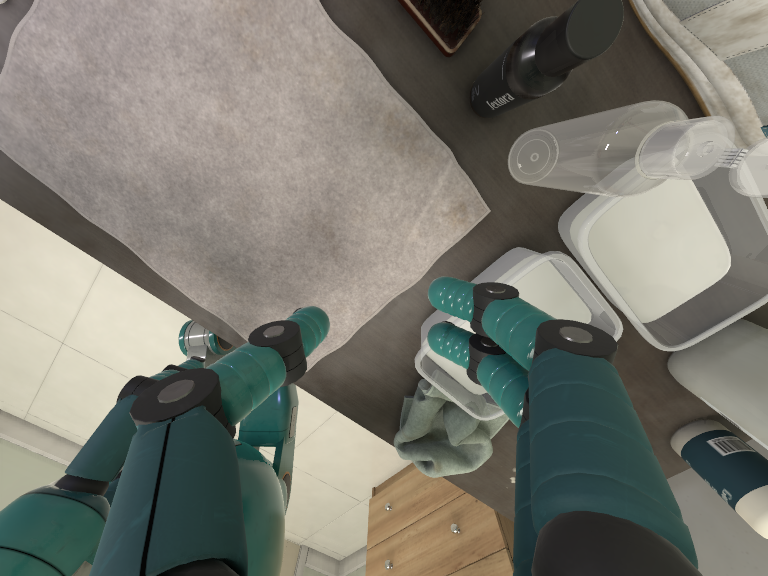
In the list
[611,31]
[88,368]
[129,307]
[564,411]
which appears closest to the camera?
[564,411]

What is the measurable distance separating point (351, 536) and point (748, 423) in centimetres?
236.7

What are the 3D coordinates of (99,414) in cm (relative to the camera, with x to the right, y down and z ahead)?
(-150.5, 66.9, 146.2)

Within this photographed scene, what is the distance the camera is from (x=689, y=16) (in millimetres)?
200

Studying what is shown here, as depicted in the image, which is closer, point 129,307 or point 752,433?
point 752,433

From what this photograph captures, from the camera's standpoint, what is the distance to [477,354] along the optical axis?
0.353ft

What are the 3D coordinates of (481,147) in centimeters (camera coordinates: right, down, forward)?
(9.3, -13.4, 26.3)

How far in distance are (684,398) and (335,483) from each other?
1.806m

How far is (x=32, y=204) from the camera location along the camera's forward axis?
289 mm

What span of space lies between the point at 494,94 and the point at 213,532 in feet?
0.840

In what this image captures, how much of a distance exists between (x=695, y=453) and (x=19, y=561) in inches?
25.83

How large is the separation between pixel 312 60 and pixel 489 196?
0.202m

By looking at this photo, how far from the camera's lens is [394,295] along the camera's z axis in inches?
12.79

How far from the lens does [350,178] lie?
0.274 meters

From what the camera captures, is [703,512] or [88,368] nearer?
[703,512]

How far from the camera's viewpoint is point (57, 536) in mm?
124

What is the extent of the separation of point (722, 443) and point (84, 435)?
248.4cm

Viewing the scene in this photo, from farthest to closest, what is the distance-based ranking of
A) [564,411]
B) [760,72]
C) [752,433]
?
1. [752,433]
2. [760,72]
3. [564,411]

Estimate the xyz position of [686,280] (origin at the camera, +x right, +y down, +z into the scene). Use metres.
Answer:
(0.315, -0.008, 0.288)

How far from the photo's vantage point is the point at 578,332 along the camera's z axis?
7.2cm

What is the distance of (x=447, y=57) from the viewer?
0.773 feet

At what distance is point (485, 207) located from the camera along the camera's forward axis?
283mm
